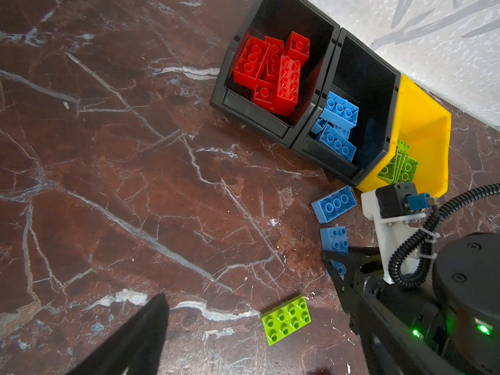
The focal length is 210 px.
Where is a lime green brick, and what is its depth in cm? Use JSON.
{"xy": [287, 318], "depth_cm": 26.8}
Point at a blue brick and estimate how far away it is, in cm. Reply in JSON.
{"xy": [331, 206], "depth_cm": 31.1}
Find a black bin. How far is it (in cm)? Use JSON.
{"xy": [275, 17], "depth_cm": 31.9}
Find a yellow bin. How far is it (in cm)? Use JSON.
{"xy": [421, 119], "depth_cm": 38.1}
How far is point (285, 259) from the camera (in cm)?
29.3
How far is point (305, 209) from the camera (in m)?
0.319
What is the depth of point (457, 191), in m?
0.458
